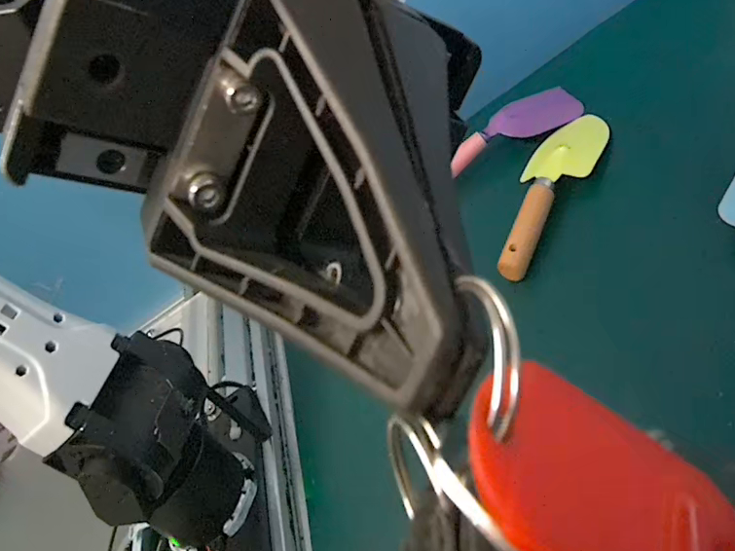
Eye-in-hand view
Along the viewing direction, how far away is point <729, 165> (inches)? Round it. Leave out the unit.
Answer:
18
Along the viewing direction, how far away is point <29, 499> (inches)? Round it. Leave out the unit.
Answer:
28
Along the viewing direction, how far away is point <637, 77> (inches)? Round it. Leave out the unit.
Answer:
23
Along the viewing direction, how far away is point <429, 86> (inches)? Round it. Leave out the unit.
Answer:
5
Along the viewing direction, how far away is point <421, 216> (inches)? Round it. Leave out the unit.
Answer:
4
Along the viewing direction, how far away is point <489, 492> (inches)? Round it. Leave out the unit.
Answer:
4
